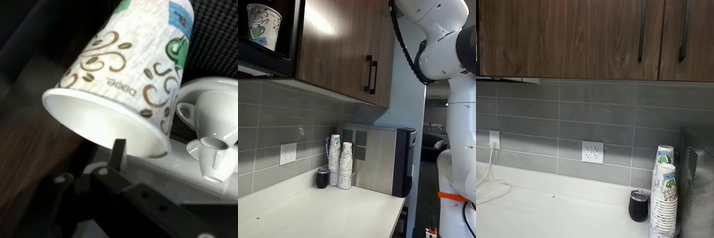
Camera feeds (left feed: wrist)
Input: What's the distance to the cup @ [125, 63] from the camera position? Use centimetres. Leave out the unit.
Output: 14.2
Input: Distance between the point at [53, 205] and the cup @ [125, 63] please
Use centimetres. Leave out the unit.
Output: 8.6
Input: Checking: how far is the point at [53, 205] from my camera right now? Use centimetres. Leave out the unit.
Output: 9.4
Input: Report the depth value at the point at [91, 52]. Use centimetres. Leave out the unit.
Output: 15.3
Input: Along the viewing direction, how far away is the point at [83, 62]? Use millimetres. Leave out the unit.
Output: 149
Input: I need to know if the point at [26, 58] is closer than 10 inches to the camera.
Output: yes
